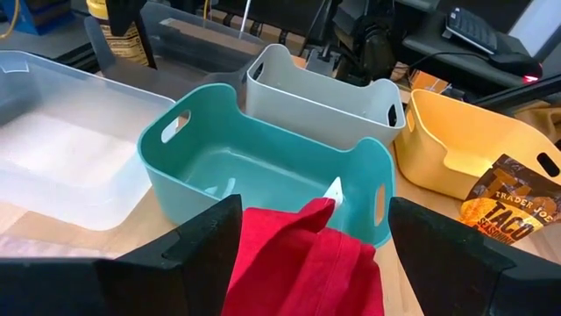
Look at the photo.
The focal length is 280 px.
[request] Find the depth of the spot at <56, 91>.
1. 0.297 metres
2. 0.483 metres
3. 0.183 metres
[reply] 1
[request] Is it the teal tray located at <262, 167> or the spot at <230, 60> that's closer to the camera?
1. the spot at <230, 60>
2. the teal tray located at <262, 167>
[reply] 2
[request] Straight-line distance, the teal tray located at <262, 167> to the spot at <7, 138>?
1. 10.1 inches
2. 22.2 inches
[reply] 1
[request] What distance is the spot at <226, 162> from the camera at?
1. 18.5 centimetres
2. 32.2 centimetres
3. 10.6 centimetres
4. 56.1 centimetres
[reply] 2
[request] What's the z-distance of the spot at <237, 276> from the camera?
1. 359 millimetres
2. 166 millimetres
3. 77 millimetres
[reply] 2
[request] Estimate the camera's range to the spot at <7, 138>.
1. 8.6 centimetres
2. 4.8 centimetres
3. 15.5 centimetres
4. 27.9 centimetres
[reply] 4
